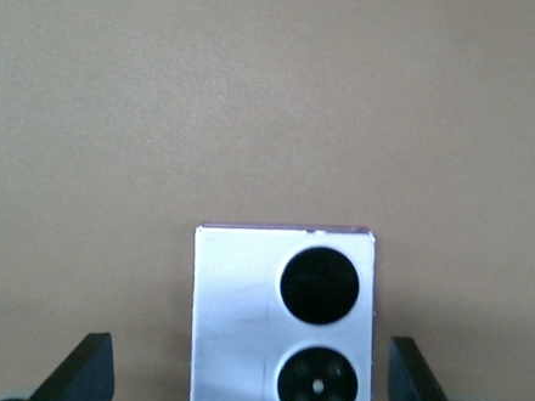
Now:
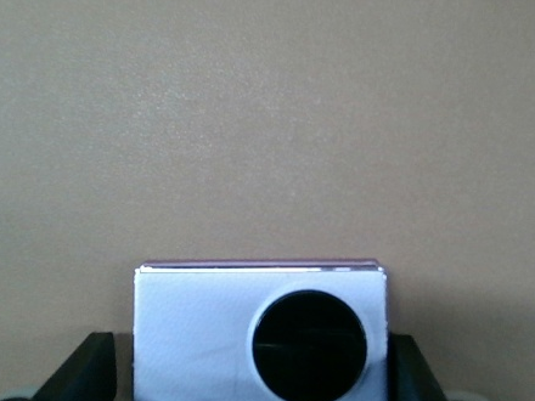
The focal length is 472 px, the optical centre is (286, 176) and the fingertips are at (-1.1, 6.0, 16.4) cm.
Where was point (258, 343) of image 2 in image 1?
[284, 282]
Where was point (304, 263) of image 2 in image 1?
[317, 227]
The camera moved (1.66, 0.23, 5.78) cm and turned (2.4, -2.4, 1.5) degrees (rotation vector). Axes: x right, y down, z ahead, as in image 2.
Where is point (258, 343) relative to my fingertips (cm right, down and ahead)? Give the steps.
Match in image 1: (284, 282)
Lens distortion: small
Without the rotation = (284, 282) rotated by (-2.4, 2.4, -1.5) degrees = (307, 303)
Parallax in x = 307 - 258 = 49 px
Pixels from centre = 307 - 286 = 21 px
Depth = (focal length · move right - pixels from centre · move ahead) / parallax = (472 · 1.66 - 21 · 5.78) / 49 = (783.52 - 121.38) / 49 = 662.14 / 49 = 13.5 cm
Right of the camera = (x - centre x) · depth / focal length = (258 - 286) · 13.5 / 472 = -0.8 cm
Down from the camera = (y - centre y) · depth / focal length = (343 - 176) · 13.5 / 472 = 4.8 cm
From the fingertips = (right, down, depth) - fingertips = (-0.8, 4.8, 13.5) - (-1.1, 6.0, 16.4) = (0.3, -1.2, -2.9) cm
Between the fingers? maybe
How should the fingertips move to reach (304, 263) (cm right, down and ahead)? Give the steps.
Match in image 1: (317, 227)
Lens distortion: small
Without the rotation = (317, 227) rotated by (-2.4, 2.4, -1.5) degrees = (339, 246)
Parallax in x = 339 - 304 = 35 px
Pixels from centre = 339 - 286 = 53 px
Depth = (focal length · move right - pixels from centre · move ahead) / parallax = (472 · 1.66 - 53 · 5.78) / 35 = (783.52 - 306.34) / 35 = 477.18 / 35 = 13.6 cm
Right of the camera = (x - centre x) · depth / focal length = (304 - 286) · 13.6 / 472 = 0.5 cm
Down from the camera = (y - centre y) · depth / focal length = (263 - 176) · 13.6 / 472 = 2.5 cm
From the fingertips = (right, down, depth) - fingertips = (0.5, 2.5, 13.6) - (-1.1, 6.0, 16.4) = (1.6, -3.5, -2.8) cm
Between the fingers? no
